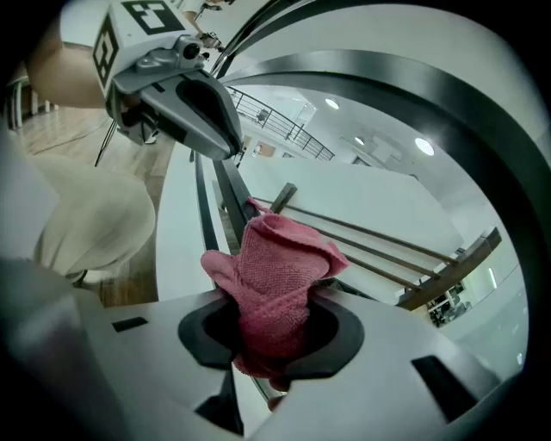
pixel (333, 281) depth estimate: 1.4 m
farther one between pixel (368, 266) and pixel (280, 145): Pixel (280, 145)
farther from viewpoint pixel (259, 172) vs pixel (381, 216): Pixel (259, 172)
pixel (262, 177) depth value: 2.9 m
